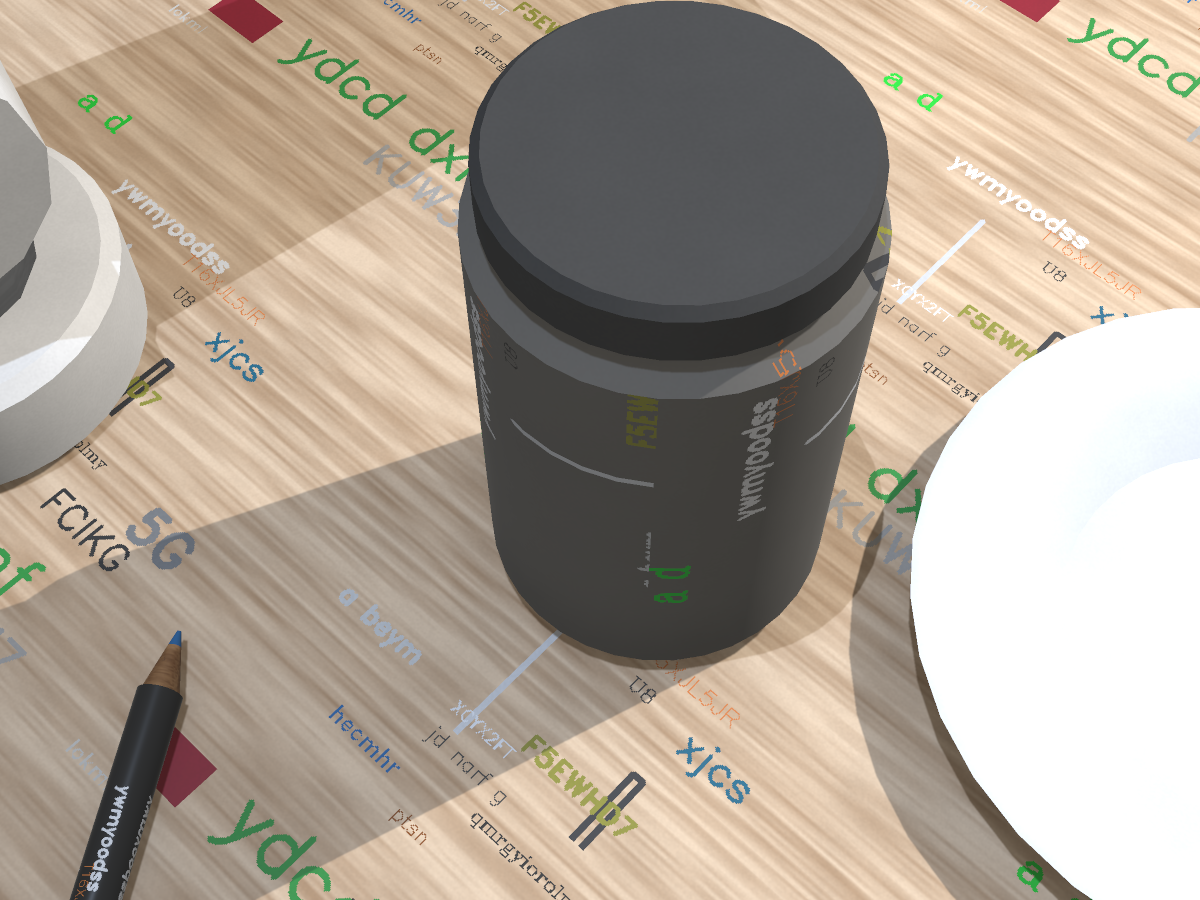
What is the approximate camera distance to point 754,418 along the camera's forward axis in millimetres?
289

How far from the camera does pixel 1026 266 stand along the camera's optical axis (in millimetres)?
439

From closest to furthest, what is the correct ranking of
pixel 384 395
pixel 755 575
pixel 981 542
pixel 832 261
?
pixel 832 261, pixel 755 575, pixel 981 542, pixel 384 395

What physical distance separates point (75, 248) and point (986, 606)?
0.23 m

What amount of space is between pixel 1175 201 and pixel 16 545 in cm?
31.8

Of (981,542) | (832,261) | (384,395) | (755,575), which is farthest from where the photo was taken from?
(384,395)

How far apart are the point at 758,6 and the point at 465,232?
22.6 cm

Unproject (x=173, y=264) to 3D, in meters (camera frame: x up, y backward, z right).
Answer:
(0.050, -0.440, -0.115)

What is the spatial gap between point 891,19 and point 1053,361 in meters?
0.14

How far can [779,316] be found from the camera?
27.0cm

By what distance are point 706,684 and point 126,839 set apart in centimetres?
13.2

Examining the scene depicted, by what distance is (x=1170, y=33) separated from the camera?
48.3cm

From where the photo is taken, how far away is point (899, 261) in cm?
44.0

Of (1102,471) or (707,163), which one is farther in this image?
(1102,471)

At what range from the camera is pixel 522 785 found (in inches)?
14.35

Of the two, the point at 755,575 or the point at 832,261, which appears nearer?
the point at 832,261

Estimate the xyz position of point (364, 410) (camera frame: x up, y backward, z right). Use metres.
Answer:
(0.010, -0.416, -0.060)

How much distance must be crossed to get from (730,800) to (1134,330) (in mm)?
157

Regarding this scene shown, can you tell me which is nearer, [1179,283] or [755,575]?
[755,575]

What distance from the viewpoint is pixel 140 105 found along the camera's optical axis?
0.47 meters

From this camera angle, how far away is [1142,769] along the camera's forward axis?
362 millimetres

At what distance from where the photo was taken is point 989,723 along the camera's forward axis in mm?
357

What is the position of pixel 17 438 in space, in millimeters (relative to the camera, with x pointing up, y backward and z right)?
(3, -389, -139)
